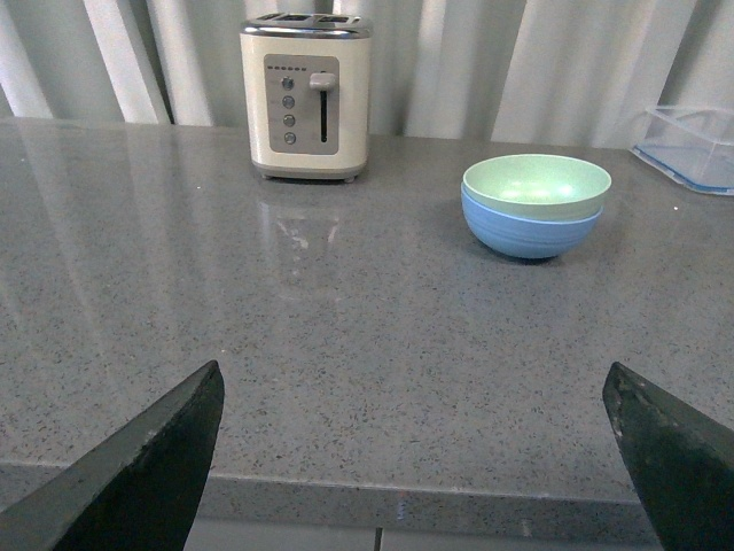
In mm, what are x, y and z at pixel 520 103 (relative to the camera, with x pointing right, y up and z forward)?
(256, 298, 761)

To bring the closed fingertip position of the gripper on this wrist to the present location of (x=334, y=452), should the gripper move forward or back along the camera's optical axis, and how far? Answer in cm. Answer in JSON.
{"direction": "forward", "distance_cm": 15.1}

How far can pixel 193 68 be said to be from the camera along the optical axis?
757 mm

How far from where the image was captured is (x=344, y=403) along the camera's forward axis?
0.927ft

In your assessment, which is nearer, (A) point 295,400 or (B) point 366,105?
(A) point 295,400

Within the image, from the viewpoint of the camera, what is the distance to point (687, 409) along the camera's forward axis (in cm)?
8.3

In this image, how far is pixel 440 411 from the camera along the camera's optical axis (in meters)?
0.279

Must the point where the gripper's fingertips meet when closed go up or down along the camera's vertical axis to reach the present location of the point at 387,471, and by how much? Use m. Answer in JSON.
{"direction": "down", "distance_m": 0.079}

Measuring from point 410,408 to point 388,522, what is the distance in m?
0.065

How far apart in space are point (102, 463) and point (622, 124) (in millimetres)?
895

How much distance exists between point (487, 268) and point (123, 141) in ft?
2.116

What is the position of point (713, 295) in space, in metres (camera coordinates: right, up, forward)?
(0.307, -0.012, 0.401)

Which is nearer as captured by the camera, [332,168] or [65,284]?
[65,284]

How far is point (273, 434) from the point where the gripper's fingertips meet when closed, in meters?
0.184

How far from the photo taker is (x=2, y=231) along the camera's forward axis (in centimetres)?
46.6

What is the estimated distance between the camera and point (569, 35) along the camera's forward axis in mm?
708

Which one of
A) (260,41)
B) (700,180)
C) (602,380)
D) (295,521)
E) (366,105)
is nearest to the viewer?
(295,521)

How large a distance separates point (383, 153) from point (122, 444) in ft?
2.309

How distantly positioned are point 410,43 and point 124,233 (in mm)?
535

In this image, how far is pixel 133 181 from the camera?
0.595m

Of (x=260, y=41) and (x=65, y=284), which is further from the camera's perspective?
(x=260, y=41)

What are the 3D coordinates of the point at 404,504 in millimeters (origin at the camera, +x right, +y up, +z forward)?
(20, -117, 239)

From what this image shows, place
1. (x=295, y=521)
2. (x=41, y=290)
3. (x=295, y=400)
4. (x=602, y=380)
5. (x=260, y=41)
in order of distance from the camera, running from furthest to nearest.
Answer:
(x=260, y=41), (x=41, y=290), (x=602, y=380), (x=295, y=400), (x=295, y=521)

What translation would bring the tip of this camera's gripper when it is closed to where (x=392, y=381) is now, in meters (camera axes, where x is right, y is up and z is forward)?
(0.008, -0.044, 0.199)

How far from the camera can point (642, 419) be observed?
0.087 m

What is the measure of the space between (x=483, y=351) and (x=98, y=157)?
0.637 m

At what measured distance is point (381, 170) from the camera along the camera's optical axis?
66.0cm
